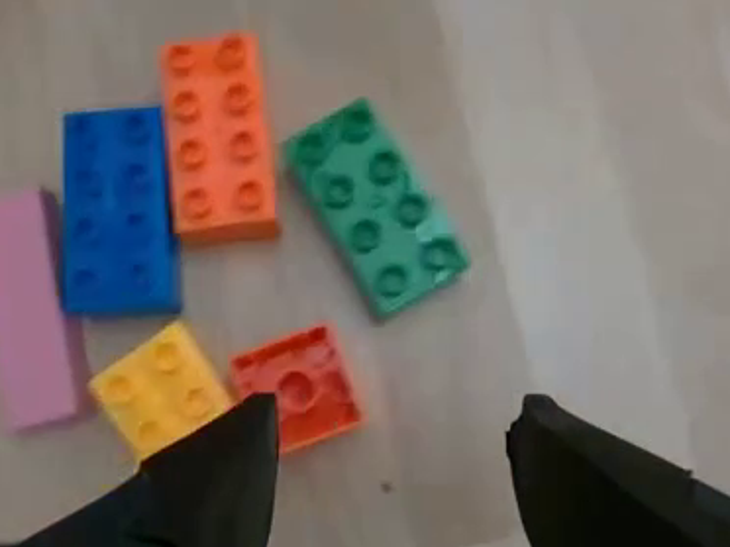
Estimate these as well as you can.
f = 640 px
Question: Find the distance between the spot at pixel 324,310 and the camera.
Answer: 20.9 cm

Question: What's the camera's distance to the spot at pixel 136,287?
Answer: 18.6 cm

Question: The spot at pixel 175,381 is how far from the camera?
Answer: 18.3 cm

Question: Estimate the real-world distance between the spot at pixel 136,287 and the spot at pixel 152,20.
Answer: 10.4 cm

Question: Find out if the spot at pixel 152,20 is farther than 50 cm from the camera
Answer: no

